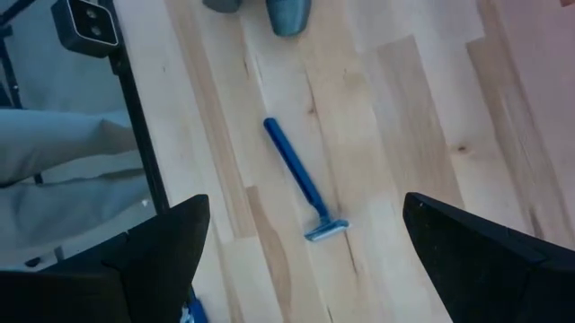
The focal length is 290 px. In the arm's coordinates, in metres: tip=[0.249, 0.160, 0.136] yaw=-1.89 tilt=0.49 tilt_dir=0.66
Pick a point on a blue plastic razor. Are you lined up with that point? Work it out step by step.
Blue plastic razor: pixel (304, 182)
Going straight down, the gripper lands at: (369, 168)
Error right in the image ~ -0.053 m
Error up in the image ~ -0.013 m
Image right, in the arm's axes = (cos(yaw), sin(yaw)) = (cos(-1.89), sin(-1.89)) = (-0.314, -0.949)
Image up, in the arm's axes = (-sin(yaw), cos(yaw)) = (0.949, -0.314)
Move = error right * image right + error up * image up = -0.053 * (-0.314, -0.949) + (-0.013) * (0.949, -0.314) = (0.004, 0.054) m
Target = tip + move = (0.249, 0.160) + (0.004, 0.054) = (0.253, 0.214) m
Distance to move = sqrt(0.004**2 + 0.054**2) = 0.054 m
Lined up (within 0.02 m)? 0.054 >= 0.02, so no
